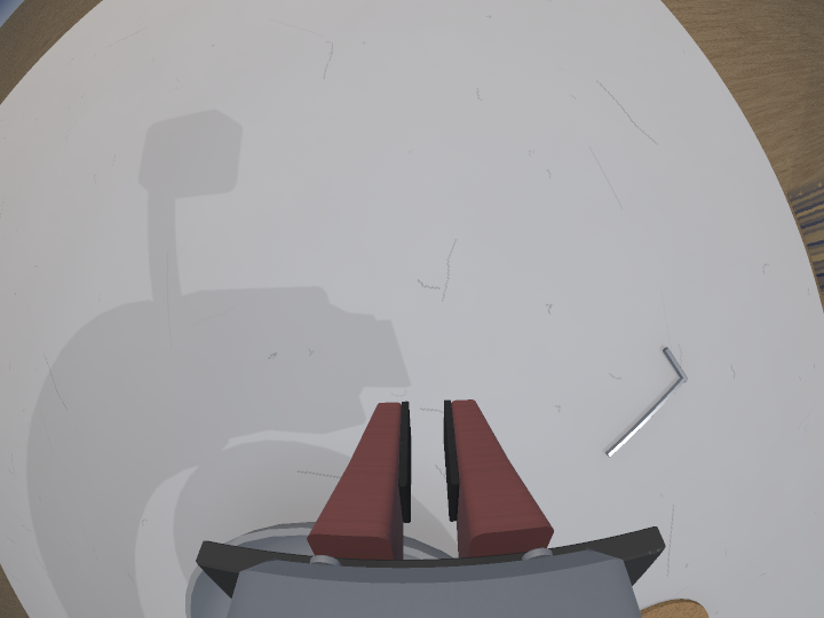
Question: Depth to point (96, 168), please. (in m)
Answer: Around 0.188 m

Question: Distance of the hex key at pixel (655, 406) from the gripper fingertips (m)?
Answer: Around 0.114 m

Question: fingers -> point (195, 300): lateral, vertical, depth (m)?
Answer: 0.112 m to the left / 0.003 m up / 0.074 m forward

